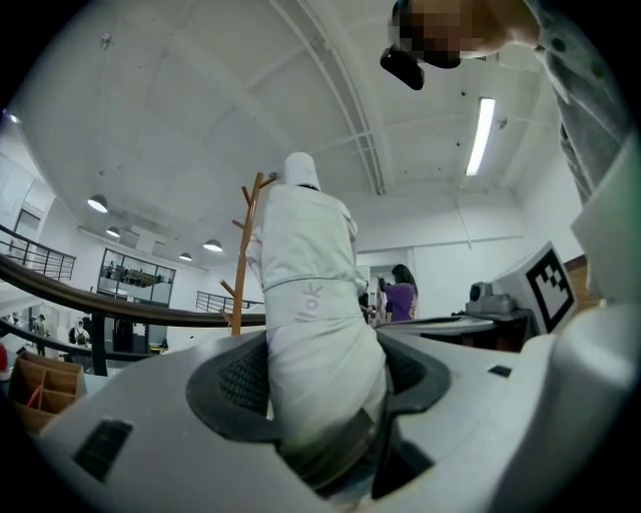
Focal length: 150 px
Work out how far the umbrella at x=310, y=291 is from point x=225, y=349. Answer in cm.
5.9 cm
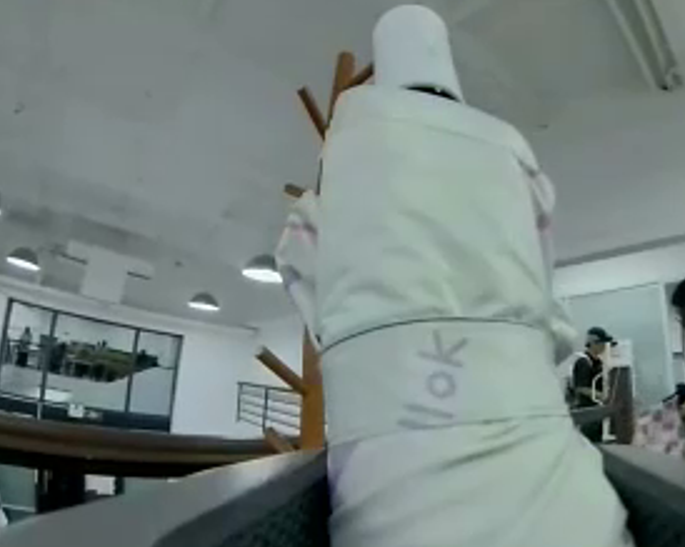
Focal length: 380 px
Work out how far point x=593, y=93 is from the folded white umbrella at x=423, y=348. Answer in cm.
364.0 cm
